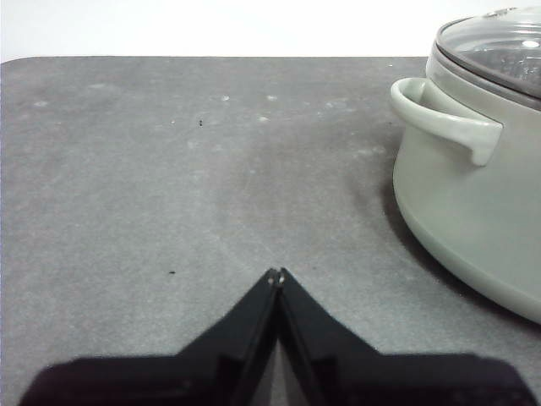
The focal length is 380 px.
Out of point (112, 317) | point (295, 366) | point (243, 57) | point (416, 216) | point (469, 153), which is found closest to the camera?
point (295, 366)

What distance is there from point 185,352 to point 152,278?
19.2 centimetres

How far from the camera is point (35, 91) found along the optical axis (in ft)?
1.76

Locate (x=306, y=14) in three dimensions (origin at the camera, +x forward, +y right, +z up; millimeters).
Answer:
(674, 52, 330)

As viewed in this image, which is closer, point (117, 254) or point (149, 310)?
point (149, 310)

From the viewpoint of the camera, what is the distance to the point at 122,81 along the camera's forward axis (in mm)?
575

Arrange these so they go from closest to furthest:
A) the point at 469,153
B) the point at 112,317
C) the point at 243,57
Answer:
the point at 469,153 → the point at 112,317 → the point at 243,57

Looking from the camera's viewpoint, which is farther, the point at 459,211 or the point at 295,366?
the point at 459,211

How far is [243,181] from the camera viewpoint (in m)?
0.36

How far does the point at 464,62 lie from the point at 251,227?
0.18 meters

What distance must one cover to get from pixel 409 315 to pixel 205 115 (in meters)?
0.35

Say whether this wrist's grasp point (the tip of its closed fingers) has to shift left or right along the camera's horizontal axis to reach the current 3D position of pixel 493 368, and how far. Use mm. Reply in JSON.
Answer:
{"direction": "right", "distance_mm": 31}

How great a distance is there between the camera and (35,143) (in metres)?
0.41

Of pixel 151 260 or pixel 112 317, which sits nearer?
pixel 112 317

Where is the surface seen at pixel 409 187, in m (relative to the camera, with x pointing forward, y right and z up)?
(0.274, 0.095, 0.011)

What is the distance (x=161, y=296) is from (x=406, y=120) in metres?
0.18

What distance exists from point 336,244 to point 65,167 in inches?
10.59

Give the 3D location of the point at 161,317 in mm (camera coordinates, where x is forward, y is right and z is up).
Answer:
(235, -71, -70)

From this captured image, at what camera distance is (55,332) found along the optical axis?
22.5cm

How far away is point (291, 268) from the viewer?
0.27 metres

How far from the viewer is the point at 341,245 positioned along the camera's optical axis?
0.29 metres

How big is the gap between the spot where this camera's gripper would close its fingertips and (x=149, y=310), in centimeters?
13.8

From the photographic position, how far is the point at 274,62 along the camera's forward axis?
67.6cm

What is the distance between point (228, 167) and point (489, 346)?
261mm

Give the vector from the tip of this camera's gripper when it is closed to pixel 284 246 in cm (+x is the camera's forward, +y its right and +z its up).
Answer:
(15.7, 0.6, -0.6)

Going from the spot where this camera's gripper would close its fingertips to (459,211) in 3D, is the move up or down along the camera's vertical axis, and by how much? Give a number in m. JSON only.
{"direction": "up", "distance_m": 0.022}

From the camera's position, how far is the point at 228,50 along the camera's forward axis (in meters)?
0.70
